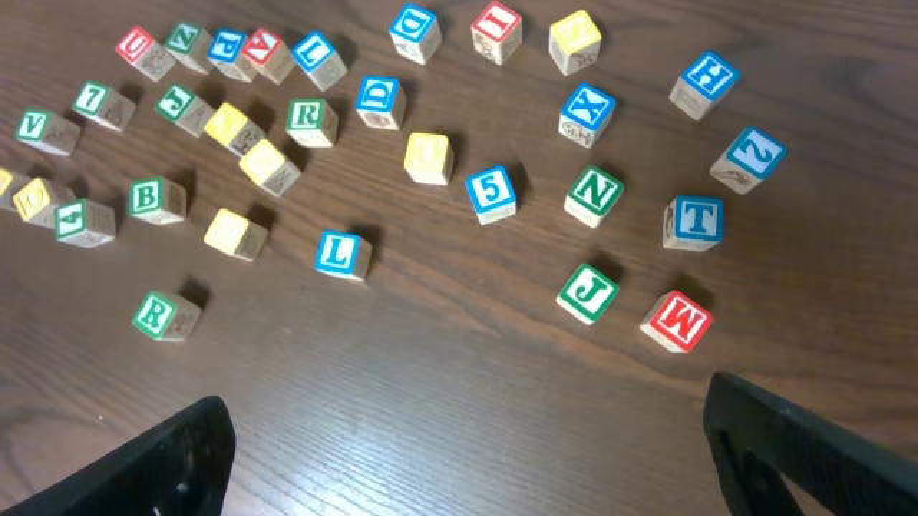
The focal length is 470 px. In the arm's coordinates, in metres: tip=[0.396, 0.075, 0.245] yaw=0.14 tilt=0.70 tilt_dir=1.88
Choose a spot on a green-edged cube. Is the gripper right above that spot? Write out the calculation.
Green-edged cube: pixel (594, 194)
Going straight down, the gripper lands at: (506, 394)
Error right in the picture ≈ 0.066 m
Error up in the picture ≈ 0.137 m
Picture right, in the arm's axes = (cos(yaw), sin(yaw)) = (cos(0.14), sin(0.14)) = (0.990, 0.140)
Picture up, in the arm's axes = (-sin(yaw), cos(yaw)) = (-0.140, 0.990)
Move = error right × picture right + error up × picture up = 0.066 × (0.990, 0.140) + 0.137 × (-0.140, 0.990) = (0.046, 0.145) m
Target = tip + move = (0.396, 0.075) + (0.046, 0.145) = (0.442, 0.220) m
Distance to move = √(0.046² + 0.145²) = 0.152 m
Lined up (within 0.02 m)? 0.152 ≥ 0.02, so no
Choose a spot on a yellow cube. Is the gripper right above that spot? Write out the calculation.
Yellow cube: pixel (428, 155)
Going straight down, the gripper lands at: (506, 394)
Error right in the picture ≈ -0.054 m
Error up in the picture ≈ 0.174 m
Picture right, in the arm's axes = (cos(yaw), sin(yaw)) = (cos(0.14), sin(0.14)) = (0.990, 0.140)
Picture up, in the arm's axes = (-sin(yaw), cos(yaw)) = (-0.140, 0.990)
Move = error right × picture right + error up × picture up = -0.054 × (0.990, 0.140) + 0.174 × (-0.140, 0.990) = (-0.078, 0.165) m
Target = tip + move = (0.396, 0.075) + (-0.078, 0.165) = (0.318, 0.240) m
Distance to move = √((-0.078)² + 0.165²) = 0.183 m
Lined up (within 0.02 m)? 0.183 ≥ 0.02, so no
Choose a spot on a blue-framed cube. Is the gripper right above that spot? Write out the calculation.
Blue-framed cube: pixel (588, 109)
Going straight down, the gripper lands at: (506, 394)
Error right in the picture ≈ 0.066 m
Error up in the picture ≈ 0.203 m
Picture right, in the arm's axes = (cos(yaw), sin(yaw)) = (cos(0.14), sin(0.14)) = (0.990, 0.140)
Picture up, in the arm's axes = (-sin(yaw), cos(yaw)) = (-0.140, 0.990)
Move = error right × picture right + error up × picture up = 0.066 × (0.990, 0.140) + 0.203 × (-0.140, 0.990) = (0.037, 0.210) m
Target = tip + move = (0.396, 0.075) + (0.037, 0.210) = (0.433, 0.285) m
Distance to move = √(0.037² + 0.210²) = 0.213 m
Lined up (within 0.02 m)? 0.213 ≥ 0.02, so no
